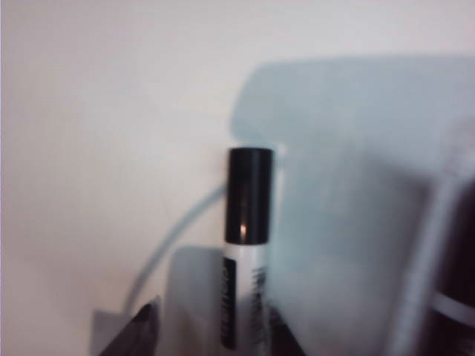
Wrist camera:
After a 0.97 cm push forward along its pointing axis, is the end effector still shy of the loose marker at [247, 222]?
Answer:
yes
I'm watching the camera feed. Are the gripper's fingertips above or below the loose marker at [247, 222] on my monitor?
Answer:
below
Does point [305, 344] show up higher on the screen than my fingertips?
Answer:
no
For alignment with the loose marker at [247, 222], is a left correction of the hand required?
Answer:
no
